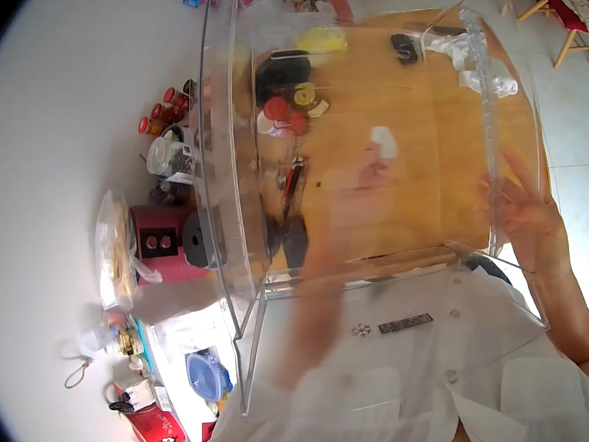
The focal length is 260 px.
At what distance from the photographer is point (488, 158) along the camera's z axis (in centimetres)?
21.5

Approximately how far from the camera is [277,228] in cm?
74.5

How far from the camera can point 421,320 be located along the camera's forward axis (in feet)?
0.73

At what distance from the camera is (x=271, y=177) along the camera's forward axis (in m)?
0.76

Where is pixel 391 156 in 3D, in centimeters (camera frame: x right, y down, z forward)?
(12.8, -8.9, 32.3)

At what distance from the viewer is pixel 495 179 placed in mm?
213

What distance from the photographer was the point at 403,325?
224 millimetres

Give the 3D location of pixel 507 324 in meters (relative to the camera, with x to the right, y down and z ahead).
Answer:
(0.209, 0.106, 0.177)

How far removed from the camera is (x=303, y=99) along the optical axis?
635 mm

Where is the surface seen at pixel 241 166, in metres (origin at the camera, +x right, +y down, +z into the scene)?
(-0.161, -0.161, 0.746)

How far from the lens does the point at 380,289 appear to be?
12.05 inches

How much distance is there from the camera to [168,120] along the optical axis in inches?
37.50
